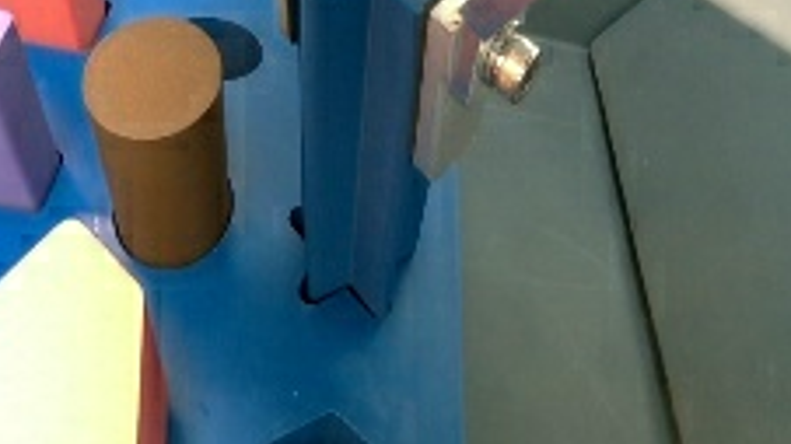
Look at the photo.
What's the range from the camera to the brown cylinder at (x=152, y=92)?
15.9 centimetres
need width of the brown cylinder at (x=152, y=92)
3.5 centimetres
